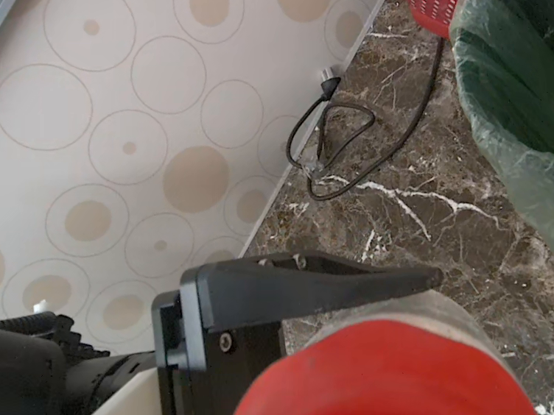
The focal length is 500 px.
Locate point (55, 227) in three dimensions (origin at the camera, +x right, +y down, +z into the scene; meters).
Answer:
(-0.291, 0.023, 0.750)

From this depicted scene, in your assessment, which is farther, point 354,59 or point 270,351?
point 354,59

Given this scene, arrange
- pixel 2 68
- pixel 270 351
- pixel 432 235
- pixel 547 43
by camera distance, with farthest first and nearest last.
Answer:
1. pixel 2 68
2. pixel 432 235
3. pixel 547 43
4. pixel 270 351

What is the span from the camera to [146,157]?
0.769 m

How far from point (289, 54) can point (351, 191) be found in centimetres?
26.1

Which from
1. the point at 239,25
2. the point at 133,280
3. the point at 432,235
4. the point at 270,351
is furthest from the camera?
the point at 133,280

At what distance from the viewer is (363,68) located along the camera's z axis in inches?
29.59

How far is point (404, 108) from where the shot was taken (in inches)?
25.86

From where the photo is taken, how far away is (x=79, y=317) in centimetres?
81.5

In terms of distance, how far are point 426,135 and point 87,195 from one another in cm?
47.6

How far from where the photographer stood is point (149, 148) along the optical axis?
0.767 meters

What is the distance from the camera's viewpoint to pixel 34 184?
71.8cm

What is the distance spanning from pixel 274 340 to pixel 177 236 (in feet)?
2.097

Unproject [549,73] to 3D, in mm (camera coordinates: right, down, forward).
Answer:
(208, -96, 341)

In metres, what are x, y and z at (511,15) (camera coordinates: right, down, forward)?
(0.161, -0.124, 0.309)

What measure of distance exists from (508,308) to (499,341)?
31 millimetres

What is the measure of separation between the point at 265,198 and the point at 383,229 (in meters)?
0.313

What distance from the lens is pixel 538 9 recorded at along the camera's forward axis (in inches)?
12.68

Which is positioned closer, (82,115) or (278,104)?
(82,115)

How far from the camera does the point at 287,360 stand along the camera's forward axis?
106mm

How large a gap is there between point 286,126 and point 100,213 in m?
0.309

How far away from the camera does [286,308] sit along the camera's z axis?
0.173 m

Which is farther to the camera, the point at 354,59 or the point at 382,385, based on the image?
the point at 354,59
